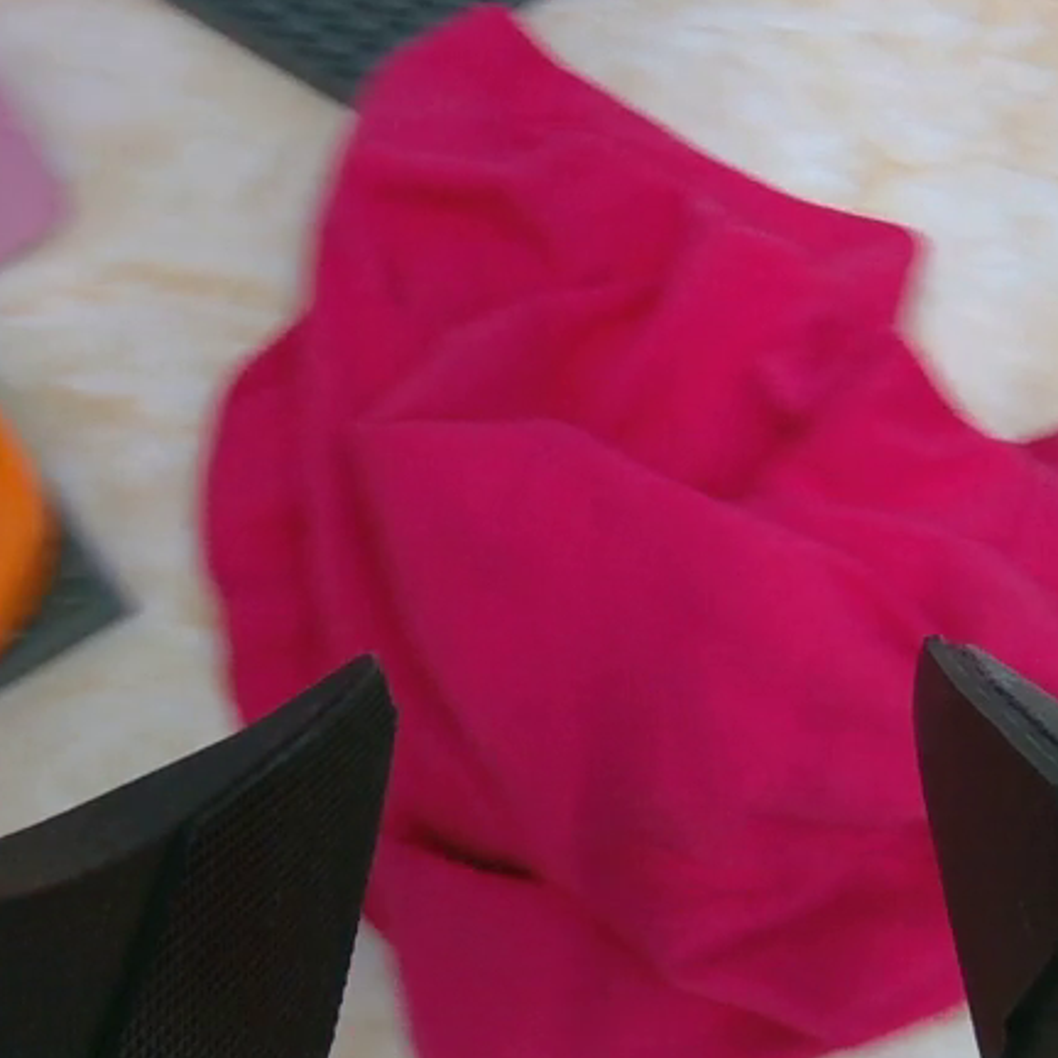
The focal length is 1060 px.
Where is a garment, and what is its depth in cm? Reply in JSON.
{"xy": [608, 486], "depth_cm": 23.6}
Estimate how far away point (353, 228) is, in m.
0.32
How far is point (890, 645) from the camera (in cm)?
22.2
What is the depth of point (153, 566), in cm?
29.2
